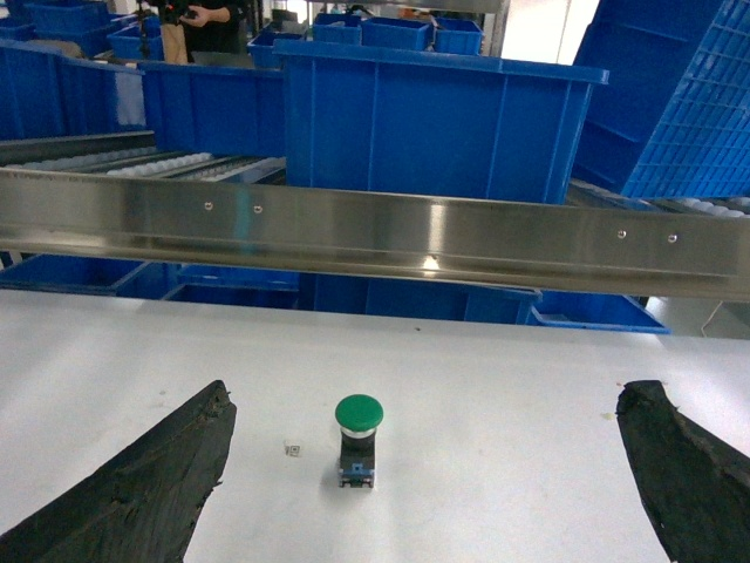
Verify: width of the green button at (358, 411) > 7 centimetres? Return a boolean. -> False
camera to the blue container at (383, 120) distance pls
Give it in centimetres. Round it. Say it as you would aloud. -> Fifty-one centimetres
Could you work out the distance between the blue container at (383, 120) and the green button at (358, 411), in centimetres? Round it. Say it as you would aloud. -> Thirty-one centimetres
